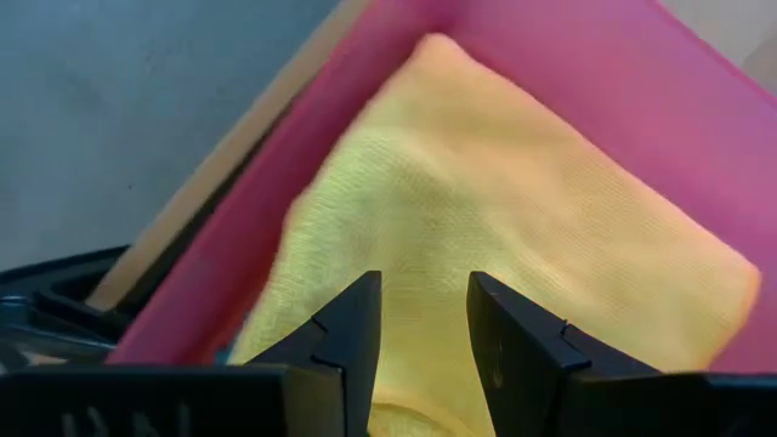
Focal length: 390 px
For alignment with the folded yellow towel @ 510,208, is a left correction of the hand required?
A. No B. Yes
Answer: A.
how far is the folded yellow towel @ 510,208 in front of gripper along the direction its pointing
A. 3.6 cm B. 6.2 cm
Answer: A.
